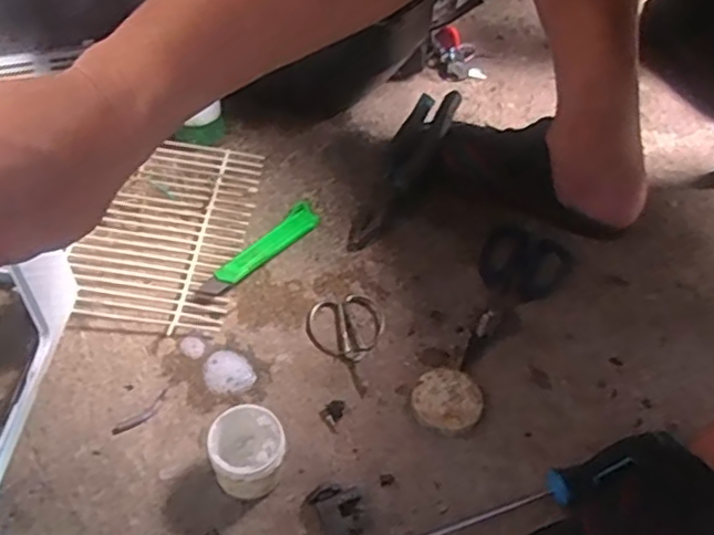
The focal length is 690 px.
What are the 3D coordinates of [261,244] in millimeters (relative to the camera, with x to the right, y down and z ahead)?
(-92, -22, 662)

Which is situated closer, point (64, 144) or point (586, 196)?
point (64, 144)

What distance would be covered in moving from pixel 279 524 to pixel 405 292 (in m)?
0.244

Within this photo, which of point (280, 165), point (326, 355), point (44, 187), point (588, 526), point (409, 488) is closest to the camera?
point (44, 187)

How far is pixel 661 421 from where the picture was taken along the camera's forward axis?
573 millimetres

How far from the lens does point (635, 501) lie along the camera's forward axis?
0.480m

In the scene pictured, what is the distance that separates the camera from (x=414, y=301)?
645 millimetres

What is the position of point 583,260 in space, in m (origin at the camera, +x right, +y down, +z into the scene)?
(0.228, -0.007, 0.691)

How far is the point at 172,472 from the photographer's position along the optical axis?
0.527 meters

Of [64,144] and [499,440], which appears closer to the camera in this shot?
[64,144]

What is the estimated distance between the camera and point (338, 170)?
769 millimetres

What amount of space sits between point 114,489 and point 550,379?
36.7 cm

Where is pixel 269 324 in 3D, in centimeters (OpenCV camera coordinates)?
(-7.9, 5.1, 62.0)

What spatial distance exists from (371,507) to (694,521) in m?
0.221

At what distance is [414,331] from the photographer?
620 mm

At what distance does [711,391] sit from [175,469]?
45.4cm

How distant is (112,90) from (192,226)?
0.401 m

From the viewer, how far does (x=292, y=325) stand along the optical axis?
0.620m

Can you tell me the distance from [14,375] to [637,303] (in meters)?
0.546

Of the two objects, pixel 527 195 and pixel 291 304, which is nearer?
pixel 291 304

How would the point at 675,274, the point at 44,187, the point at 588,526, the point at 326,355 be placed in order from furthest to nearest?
the point at 675,274, the point at 326,355, the point at 588,526, the point at 44,187

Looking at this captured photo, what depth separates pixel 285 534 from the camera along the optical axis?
502mm

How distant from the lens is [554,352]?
61.7cm
